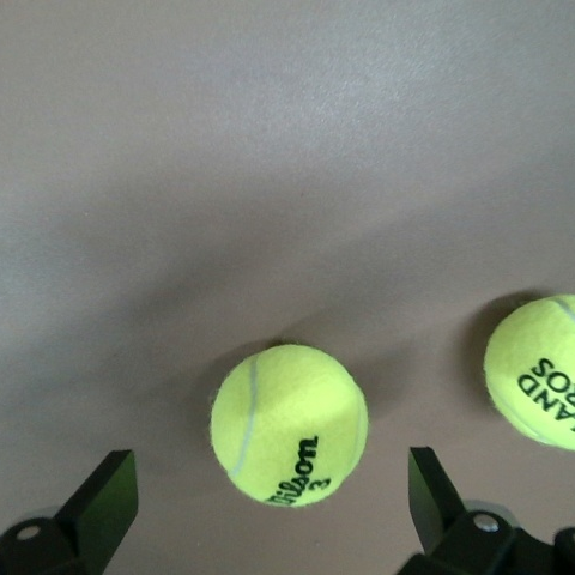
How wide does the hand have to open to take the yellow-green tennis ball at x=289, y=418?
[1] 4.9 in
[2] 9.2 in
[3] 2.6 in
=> [3]
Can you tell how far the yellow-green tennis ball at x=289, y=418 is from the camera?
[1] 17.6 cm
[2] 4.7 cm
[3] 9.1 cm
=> [1]
